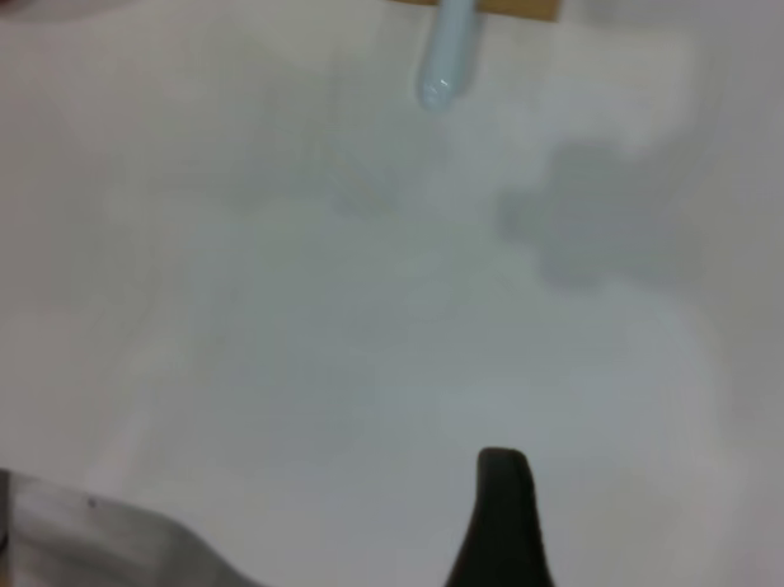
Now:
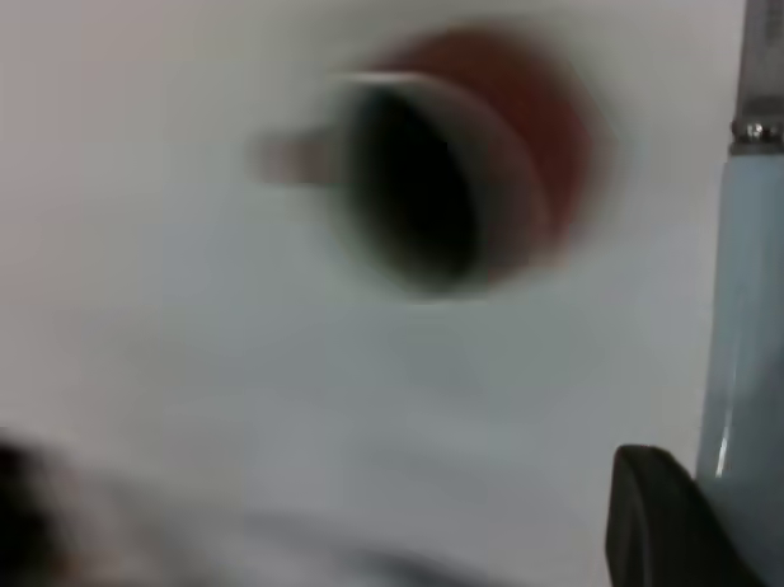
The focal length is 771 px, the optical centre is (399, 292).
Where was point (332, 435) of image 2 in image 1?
out of view
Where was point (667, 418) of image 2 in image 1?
[153, 206]
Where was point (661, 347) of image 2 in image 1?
[147, 128]
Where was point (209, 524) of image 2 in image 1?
out of view
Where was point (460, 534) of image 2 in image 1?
out of view
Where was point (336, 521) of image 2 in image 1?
out of view
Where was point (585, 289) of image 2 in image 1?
[77, 60]
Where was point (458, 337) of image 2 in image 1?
out of view
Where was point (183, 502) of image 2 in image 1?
out of view
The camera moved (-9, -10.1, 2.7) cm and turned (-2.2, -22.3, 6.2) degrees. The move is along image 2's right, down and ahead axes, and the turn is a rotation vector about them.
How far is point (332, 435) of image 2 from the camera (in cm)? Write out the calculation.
In image 1: out of view, so can't triangulate
Estimated depth ≈ 44.2 cm
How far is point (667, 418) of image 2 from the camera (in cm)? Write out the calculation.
In image 1: (153, 206)
Lens distortion: small
Corrected for the turn = (153, 206) rotated by (2.2, 22.3, -6.2) degrees = (451, 190)
Parallax in y = 190 - 418 = -228 px
Pixels from centre = 190 - 292 = -102 px
Depth = (focal length · move down - pixels from centre · move ahead) / parallax = (771 · (-10.1) - (-102) · 2.7) / (-228) = (-7787.1 - (-275.4)) / (-228) = -7511.7 / (-228) = 32.9 cm
